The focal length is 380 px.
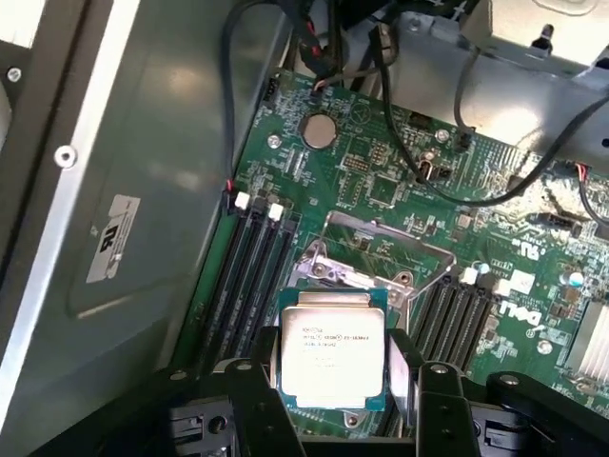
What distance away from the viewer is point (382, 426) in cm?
23.1

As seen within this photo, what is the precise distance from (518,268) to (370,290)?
127mm

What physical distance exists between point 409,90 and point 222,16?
13.9 centimetres

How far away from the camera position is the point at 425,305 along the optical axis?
0.746 ft

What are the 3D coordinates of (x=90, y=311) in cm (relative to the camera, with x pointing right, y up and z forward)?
(-7.4, -2.7, 12.9)

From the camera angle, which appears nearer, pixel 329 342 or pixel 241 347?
pixel 329 342

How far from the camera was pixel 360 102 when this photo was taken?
22.9 centimetres

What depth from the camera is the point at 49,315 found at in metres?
0.10

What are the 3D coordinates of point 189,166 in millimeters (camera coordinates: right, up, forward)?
(-52, 30, 169)

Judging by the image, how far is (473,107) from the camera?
0.24m

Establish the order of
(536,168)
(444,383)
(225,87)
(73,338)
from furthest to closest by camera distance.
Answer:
(536,168)
(225,87)
(73,338)
(444,383)

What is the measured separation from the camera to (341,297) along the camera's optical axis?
0.15 metres

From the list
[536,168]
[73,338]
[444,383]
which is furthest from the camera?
[536,168]

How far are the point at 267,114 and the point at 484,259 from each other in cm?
16.0

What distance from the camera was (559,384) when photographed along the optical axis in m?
0.23

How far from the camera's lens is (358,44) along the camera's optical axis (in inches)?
9.70

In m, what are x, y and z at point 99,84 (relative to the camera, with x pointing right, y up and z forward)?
(-0.045, 0.033, 0.082)

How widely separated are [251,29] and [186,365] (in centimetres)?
19.9

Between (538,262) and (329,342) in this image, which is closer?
(329,342)

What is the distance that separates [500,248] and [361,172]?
0.10 m

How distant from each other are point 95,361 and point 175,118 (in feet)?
0.33

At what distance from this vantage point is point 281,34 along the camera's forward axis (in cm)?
22.8

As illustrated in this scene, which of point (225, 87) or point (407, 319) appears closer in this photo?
point (225, 87)
